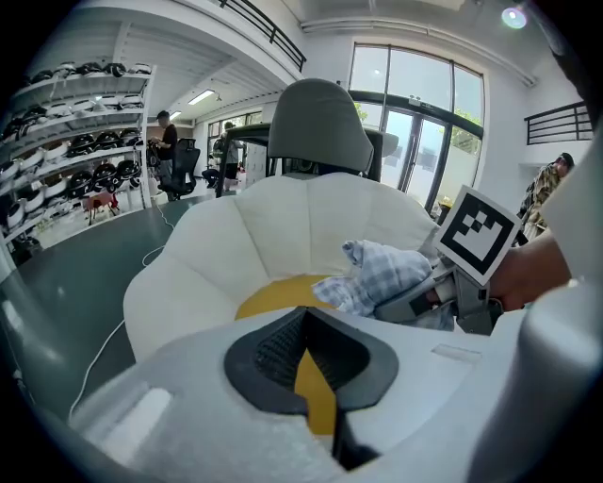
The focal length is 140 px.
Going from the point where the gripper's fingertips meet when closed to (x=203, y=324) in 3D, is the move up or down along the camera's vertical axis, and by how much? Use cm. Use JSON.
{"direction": "down", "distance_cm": 9.7}

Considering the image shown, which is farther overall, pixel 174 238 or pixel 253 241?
pixel 253 241

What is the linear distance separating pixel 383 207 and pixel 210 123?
7011mm

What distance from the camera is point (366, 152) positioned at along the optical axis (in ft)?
1.55

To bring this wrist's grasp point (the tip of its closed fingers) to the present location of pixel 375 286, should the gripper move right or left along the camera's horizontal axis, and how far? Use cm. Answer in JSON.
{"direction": "right", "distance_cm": 8.5}

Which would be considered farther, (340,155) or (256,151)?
(256,151)

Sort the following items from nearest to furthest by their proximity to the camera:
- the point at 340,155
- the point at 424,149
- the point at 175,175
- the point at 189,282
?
the point at 189,282
the point at 340,155
the point at 175,175
the point at 424,149

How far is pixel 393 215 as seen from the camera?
403 millimetres

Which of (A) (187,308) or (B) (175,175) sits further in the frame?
(B) (175,175)

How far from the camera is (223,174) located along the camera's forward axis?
0.94 metres

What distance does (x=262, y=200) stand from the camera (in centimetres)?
40.2

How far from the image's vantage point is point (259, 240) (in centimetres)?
37.5

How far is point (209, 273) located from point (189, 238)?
0.09 meters

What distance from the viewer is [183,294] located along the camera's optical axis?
198 millimetres

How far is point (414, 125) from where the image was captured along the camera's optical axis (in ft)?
7.37

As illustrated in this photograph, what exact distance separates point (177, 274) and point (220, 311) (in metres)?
0.11

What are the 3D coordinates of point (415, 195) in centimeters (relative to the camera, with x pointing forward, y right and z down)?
(285.7, 271.7, -104.5)

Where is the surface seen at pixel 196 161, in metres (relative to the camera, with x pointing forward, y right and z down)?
(1.735, -1.647, -1.188)

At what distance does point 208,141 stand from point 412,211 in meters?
6.73

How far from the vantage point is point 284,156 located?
50.9 cm

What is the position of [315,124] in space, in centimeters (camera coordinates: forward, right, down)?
(40.3, 3.9, -38.6)

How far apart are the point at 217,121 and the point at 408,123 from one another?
247.37 inches

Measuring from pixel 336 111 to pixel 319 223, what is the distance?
1.208 ft

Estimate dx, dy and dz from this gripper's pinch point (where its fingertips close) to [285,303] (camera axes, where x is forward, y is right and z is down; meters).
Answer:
(0.195, -0.050, 0.092)

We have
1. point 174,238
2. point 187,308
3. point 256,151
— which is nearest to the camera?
point 187,308

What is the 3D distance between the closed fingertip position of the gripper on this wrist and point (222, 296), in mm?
232

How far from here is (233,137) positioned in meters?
0.83
